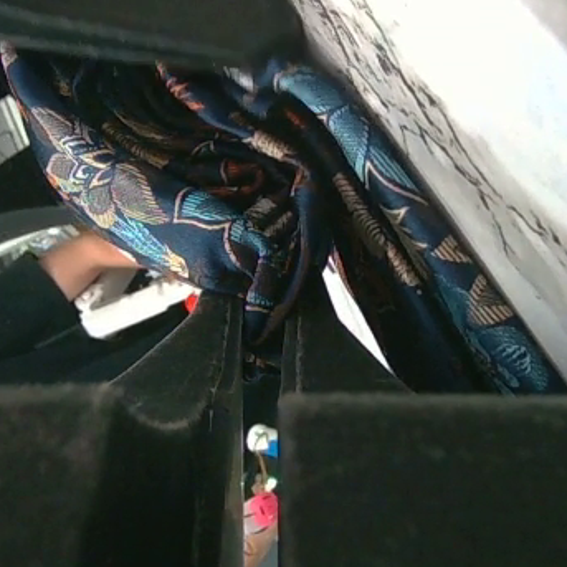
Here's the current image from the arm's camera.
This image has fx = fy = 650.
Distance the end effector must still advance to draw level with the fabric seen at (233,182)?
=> That'd be 0.7 centimeters.
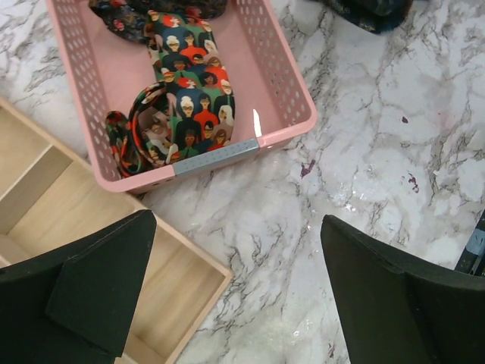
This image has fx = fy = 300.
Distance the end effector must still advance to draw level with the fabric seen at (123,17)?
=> That'd be 27.7 centimeters.
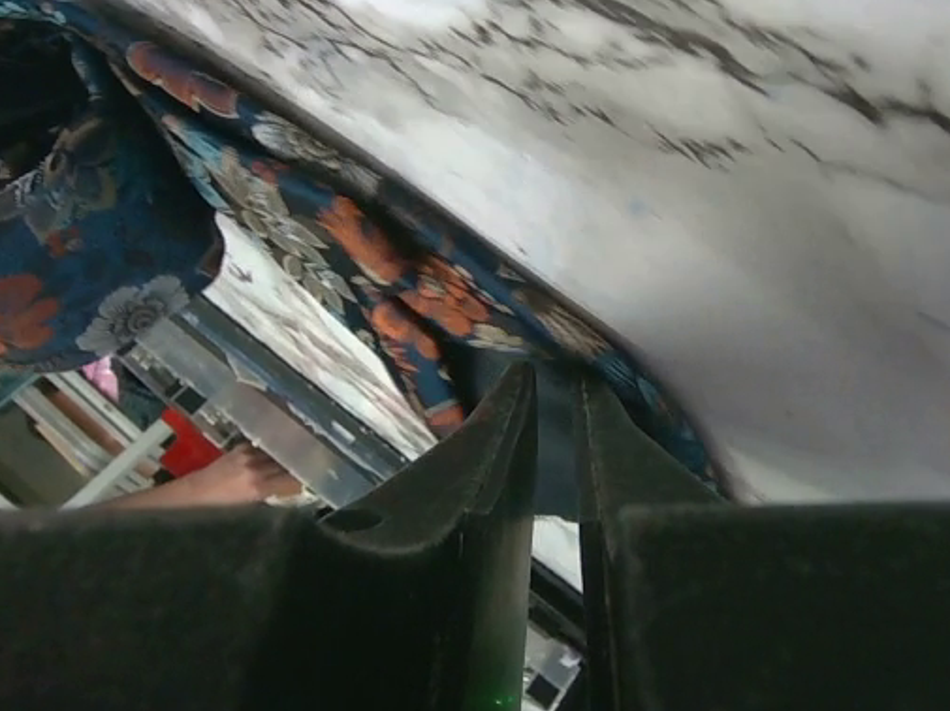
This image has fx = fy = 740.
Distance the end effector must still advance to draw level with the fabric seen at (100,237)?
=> That'd be 3.3 centimeters.
